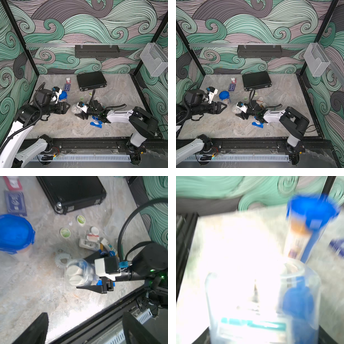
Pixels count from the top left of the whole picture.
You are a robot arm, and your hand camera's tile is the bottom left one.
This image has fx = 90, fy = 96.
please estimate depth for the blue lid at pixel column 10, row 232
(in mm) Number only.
222
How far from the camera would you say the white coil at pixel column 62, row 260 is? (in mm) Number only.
394
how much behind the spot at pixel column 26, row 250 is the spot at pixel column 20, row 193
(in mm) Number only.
127
